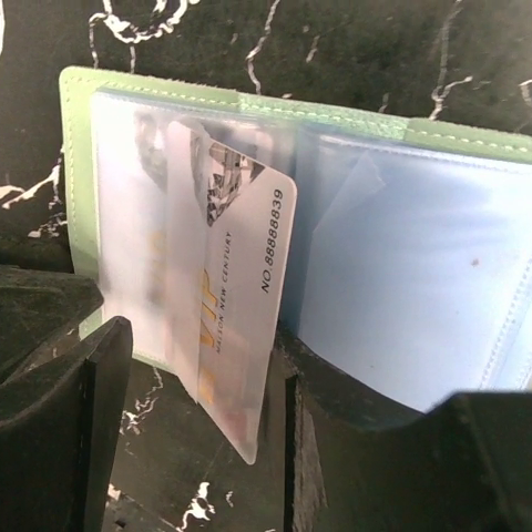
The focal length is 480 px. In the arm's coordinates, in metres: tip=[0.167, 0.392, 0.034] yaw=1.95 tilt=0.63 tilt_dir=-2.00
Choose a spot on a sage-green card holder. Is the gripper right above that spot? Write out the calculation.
Sage-green card holder: at (481, 237)
Spot straight below the gripper: (197, 322)
Offset right in the image ≈ 0.073 m
Offset up in the image ≈ 0.039 m
Image right, in the arm's axes = (cos(yaw), sin(yaw)) = (cos(1.95), sin(1.95)) = (-0.370, 0.929)
Image up, in the arm's axes = (-sin(yaw), cos(yaw)) = (-0.929, -0.370)
Move = offset right · image right + offset up · image up = 0.073 · (-0.370, 0.929) + 0.039 · (-0.929, -0.370) = (-0.063, 0.053) m
Target = tip + move = (0.167, 0.392) + (-0.063, 0.053) = (0.104, 0.445) m
Length of the move = √((-0.063)² + 0.053²) = 0.082 m
Lined up (within 0.02 m)? 0.082 ≥ 0.02, so no
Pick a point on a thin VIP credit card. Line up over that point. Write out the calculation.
Thin VIP credit card: at (231, 196)
Spot straight below the gripper: (197, 322)
Offset right in the image ≈ 0.015 m
Offset up in the image ≈ 0.045 m
Image right, in the arm's axes = (cos(yaw), sin(yaw)) = (cos(1.95), sin(1.95)) = (-0.370, 0.929)
Image up, in the arm's axes = (-sin(yaw), cos(yaw)) = (-0.929, -0.370)
Move = offset right · image right + offset up · image up = 0.015 · (-0.370, 0.929) + 0.045 · (-0.929, -0.370) = (-0.047, -0.003) m
Target = tip + move = (0.167, 0.392) + (-0.047, -0.003) = (0.120, 0.389) m
Length of the move = √((-0.047)² + (-0.003)²) = 0.047 m
Lined up already (within 0.02 m)? 0.047 ≥ 0.02, so no
